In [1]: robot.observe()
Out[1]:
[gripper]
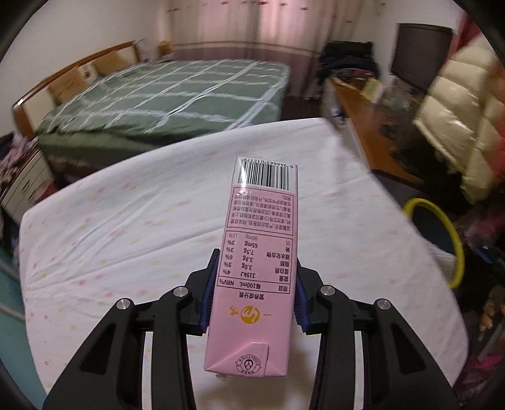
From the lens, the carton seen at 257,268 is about 8.4 cm away.
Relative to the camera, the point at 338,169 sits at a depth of 27.6 cm.
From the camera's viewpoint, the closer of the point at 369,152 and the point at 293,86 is the point at 369,152.
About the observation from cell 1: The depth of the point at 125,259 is 17.1 cm.
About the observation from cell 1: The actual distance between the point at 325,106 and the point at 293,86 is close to 92.0 cm.
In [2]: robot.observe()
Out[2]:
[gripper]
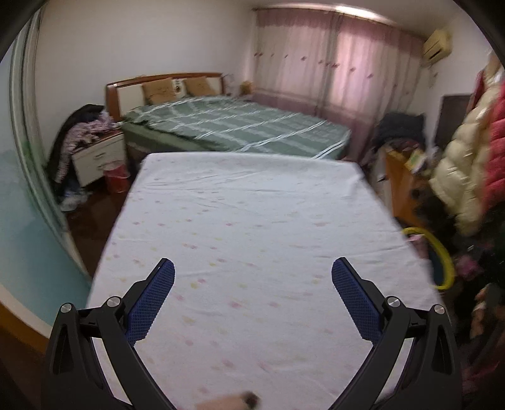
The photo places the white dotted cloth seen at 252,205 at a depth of 37.1 cm.
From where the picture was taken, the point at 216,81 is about 259.5 cm away.
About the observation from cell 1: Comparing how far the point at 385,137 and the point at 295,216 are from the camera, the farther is the point at 385,137.
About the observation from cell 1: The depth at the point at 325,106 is 168.3 cm.
